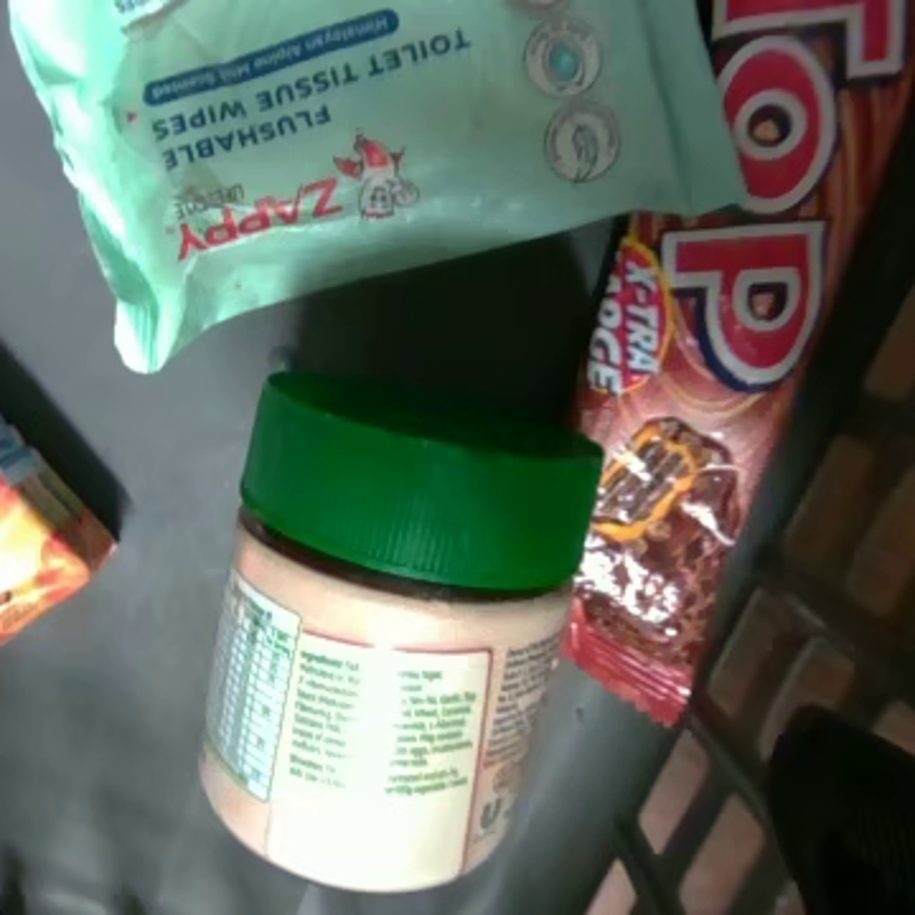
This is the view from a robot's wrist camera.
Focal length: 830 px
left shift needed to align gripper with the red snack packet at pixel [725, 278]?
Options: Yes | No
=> No
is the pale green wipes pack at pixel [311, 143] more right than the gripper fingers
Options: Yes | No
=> No
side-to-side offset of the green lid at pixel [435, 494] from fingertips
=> 1.1 cm to the right
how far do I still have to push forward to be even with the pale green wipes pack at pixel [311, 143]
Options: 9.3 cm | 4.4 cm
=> 9.3 cm
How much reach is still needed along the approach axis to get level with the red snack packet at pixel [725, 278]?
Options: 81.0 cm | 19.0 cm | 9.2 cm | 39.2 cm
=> 9.2 cm
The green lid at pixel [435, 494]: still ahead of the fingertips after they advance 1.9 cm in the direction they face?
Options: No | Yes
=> Yes
